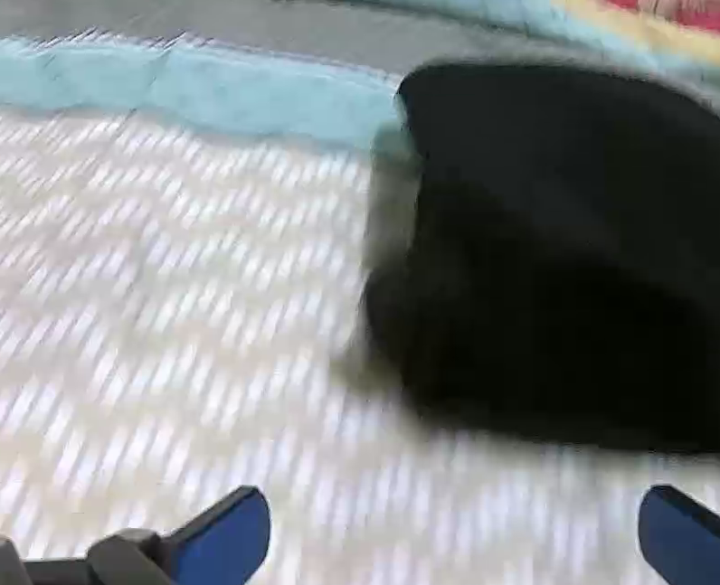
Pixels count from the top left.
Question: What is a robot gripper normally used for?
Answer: It is used to grasp, hold and move objects.

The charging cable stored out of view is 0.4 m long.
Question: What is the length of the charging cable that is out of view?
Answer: 0.4 m

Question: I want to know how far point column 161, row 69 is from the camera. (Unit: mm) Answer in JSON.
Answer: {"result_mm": 362}

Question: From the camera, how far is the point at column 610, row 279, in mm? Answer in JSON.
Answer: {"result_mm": 215}

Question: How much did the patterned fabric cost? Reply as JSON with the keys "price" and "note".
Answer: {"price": null, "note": "The price can't be told from the photo."}

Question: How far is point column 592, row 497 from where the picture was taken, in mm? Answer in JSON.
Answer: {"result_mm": 210}

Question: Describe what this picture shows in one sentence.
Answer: A large, blurry black object is over a white and beige zigzag-patterned fabric with a light blue border, with two blue-padded gripper fingertips at the bottom of the view.

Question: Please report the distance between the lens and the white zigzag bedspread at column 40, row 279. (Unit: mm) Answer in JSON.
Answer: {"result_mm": 234}

